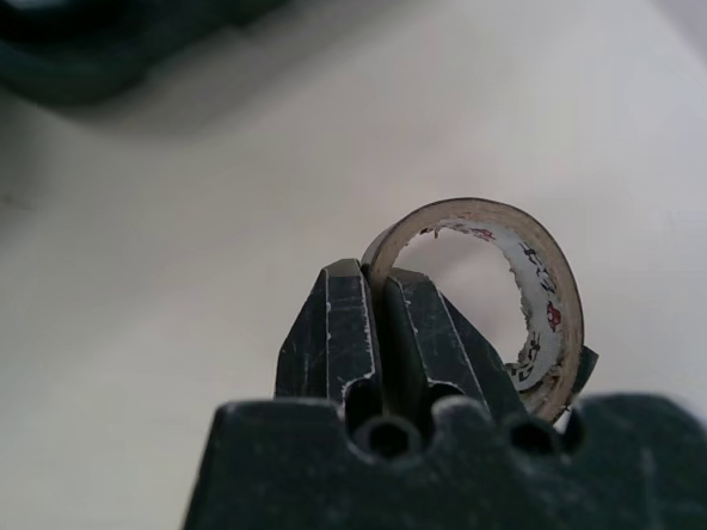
- the spot at [269, 63] minus the spot at [373, 367] depth (centimetres): 7
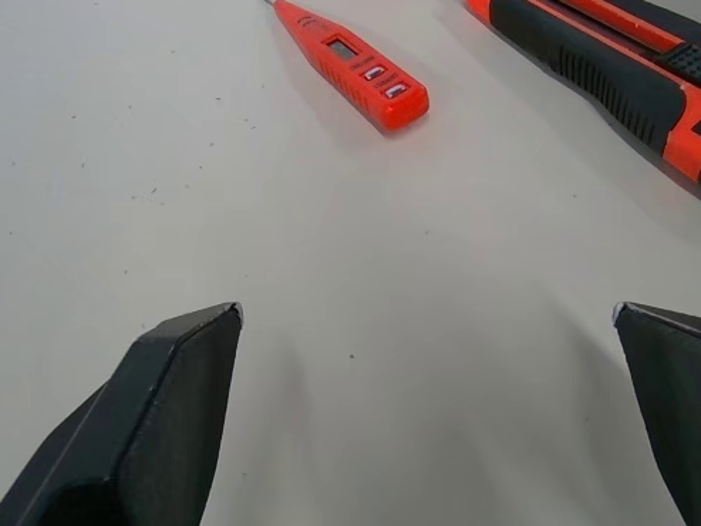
- the spot at [340, 228] minus the spot at [498, 353] depth (centimetres): 3
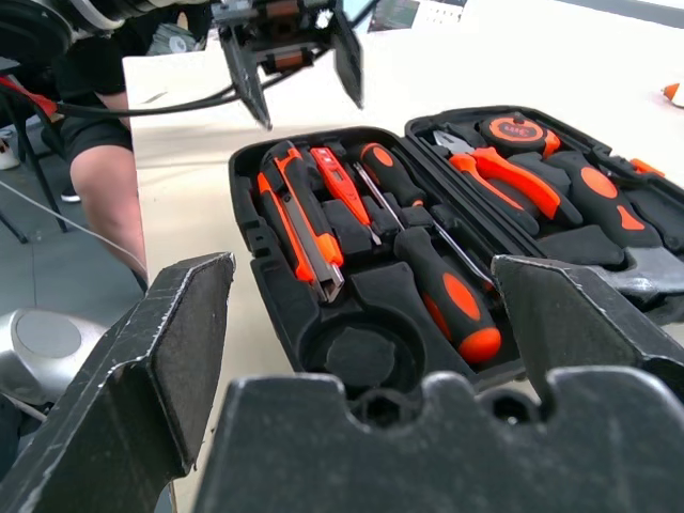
- the spot at [620, 283] minus the spot at [482, 359] depth (centimetres): 3
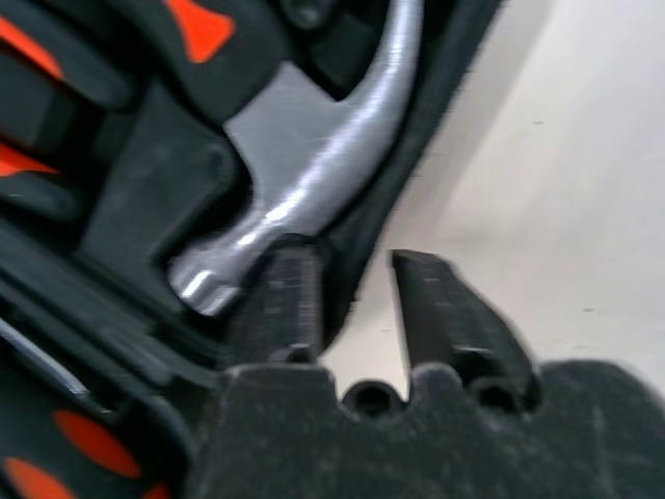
- the spot at [550, 43] minus the spot at [506, 344] depth (centimetres): 4
